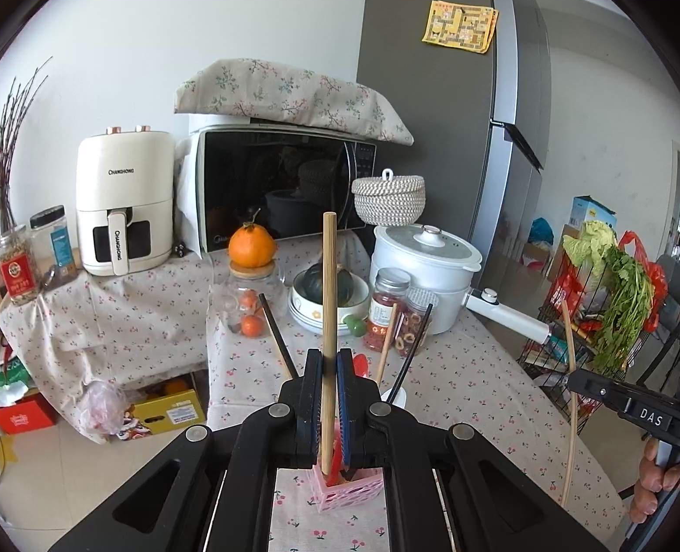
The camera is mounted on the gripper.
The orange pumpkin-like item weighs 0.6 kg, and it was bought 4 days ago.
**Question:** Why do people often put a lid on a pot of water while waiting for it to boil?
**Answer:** A lid traps heat, so the water boils sooner.

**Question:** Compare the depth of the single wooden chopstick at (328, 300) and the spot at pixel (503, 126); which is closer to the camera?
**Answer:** The single wooden chopstick at (328, 300), by the look of it.

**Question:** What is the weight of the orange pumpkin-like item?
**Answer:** The orange pumpkin-like item weighs 0.6 kg.

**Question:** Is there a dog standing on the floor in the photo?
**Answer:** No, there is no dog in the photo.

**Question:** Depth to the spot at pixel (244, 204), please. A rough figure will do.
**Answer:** I'd say 50 cm.

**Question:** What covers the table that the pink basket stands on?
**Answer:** A floral-patterned tablecloth

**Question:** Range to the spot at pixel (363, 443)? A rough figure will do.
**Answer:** It's about 6 cm away.

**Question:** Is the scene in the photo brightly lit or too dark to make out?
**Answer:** The scene is brightly lit and easy to make out.

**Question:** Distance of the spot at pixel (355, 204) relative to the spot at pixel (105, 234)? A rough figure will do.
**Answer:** They're about 54 cm apart.

